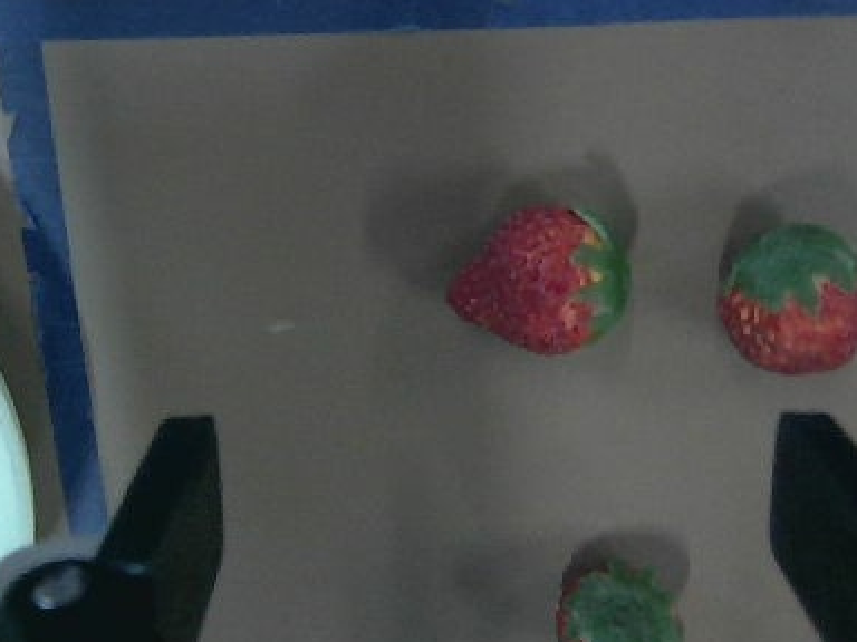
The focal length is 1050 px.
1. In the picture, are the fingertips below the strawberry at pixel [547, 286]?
Yes.
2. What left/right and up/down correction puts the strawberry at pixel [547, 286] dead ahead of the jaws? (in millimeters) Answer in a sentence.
Slide 13 mm to the right and 12 mm up.
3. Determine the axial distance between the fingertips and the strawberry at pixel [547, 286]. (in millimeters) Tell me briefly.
54 mm along the approach axis.
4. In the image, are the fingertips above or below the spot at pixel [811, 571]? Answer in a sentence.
The fingertips appear above the spot at pixel [811, 571] in the image.
